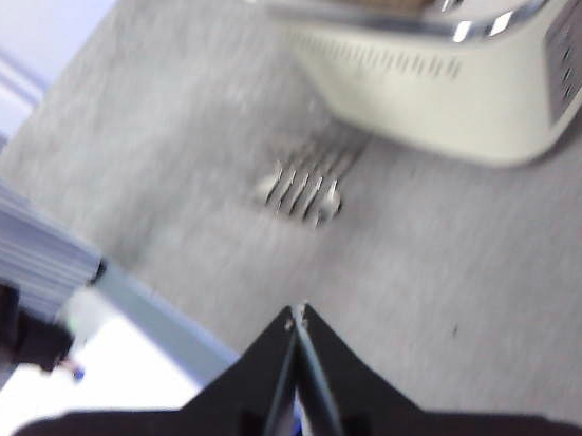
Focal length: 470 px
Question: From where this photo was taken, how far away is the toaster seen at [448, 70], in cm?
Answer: 33.1

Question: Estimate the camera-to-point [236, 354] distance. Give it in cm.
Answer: 48.0

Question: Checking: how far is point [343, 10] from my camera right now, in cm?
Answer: 35.2

